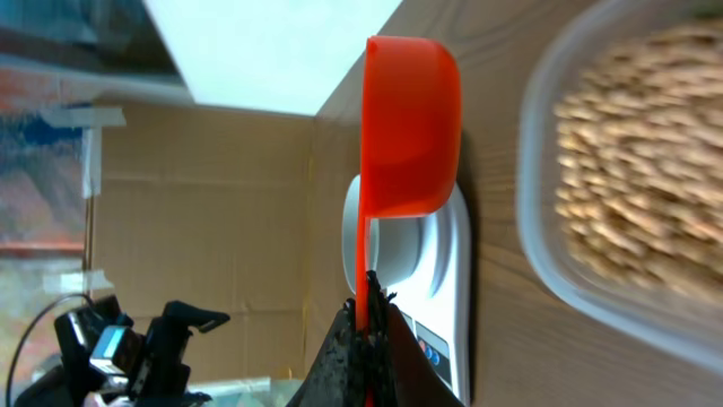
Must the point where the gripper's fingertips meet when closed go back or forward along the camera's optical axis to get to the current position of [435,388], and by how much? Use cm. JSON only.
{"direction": "back", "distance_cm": 3.6}

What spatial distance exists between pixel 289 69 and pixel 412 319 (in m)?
0.602

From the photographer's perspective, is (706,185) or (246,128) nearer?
(706,185)

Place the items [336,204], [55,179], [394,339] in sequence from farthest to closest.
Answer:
[55,179] → [336,204] → [394,339]

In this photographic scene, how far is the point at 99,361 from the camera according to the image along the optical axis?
397mm

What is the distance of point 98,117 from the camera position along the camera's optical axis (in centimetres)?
100.4

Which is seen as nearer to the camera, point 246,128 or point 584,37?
point 584,37

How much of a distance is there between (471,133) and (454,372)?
210 mm

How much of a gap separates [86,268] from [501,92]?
1.137 metres

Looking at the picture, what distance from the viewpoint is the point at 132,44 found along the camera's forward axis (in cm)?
91.1

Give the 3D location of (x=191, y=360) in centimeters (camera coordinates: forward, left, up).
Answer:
(105.9, 48.4, -46.2)

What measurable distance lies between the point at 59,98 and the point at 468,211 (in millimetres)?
1152

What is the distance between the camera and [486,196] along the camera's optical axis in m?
0.310

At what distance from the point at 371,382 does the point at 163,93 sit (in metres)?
1.178

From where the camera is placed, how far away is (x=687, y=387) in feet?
0.545

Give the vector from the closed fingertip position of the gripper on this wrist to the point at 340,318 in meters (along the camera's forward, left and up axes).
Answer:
(-0.005, 0.004, 0.006)

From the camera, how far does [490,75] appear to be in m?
0.312

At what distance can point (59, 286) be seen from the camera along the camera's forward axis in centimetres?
98.1

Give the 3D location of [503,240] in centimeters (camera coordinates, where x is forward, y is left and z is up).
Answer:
(28.7, -11.4, -3.1)

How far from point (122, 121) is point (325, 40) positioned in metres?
0.718

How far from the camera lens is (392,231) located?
0.320m

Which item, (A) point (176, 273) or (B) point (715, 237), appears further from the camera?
(A) point (176, 273)

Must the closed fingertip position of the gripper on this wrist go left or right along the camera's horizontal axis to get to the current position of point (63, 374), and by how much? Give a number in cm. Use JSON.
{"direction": "left", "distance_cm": 37.4}

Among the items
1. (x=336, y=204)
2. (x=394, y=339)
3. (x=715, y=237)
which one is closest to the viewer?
(x=394, y=339)

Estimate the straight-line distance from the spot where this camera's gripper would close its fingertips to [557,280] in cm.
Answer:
9.8

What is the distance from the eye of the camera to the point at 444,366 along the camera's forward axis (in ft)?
1.070

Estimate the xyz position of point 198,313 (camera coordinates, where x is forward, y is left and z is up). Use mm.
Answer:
(487, 213, -150)
